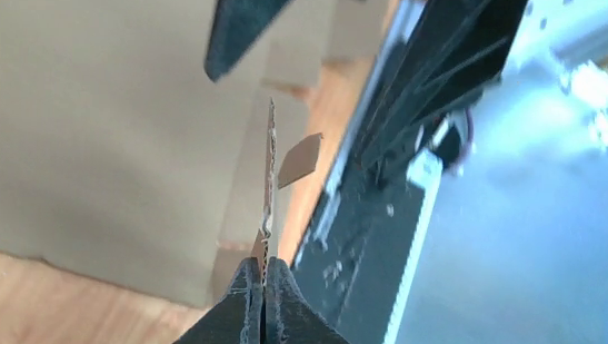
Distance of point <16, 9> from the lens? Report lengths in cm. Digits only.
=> 42
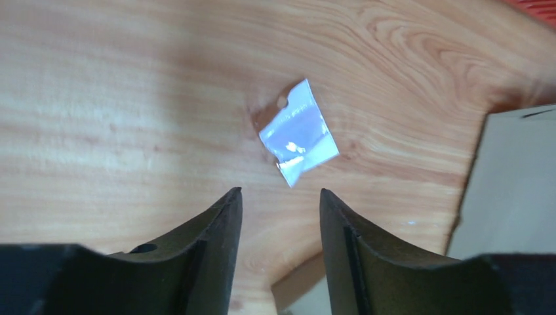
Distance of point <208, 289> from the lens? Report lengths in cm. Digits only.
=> 8
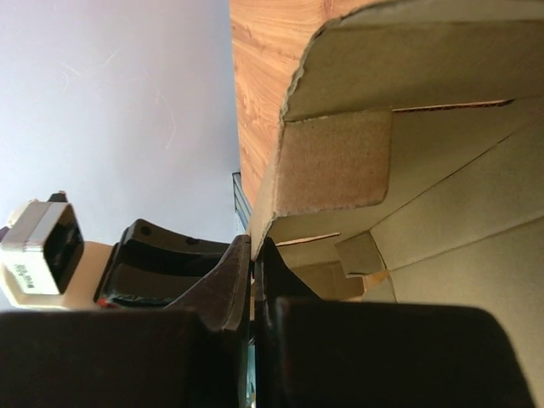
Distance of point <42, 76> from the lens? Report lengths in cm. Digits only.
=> 52
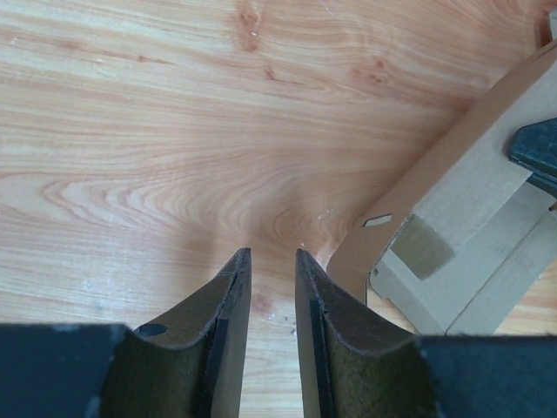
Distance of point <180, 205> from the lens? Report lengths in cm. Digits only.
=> 22
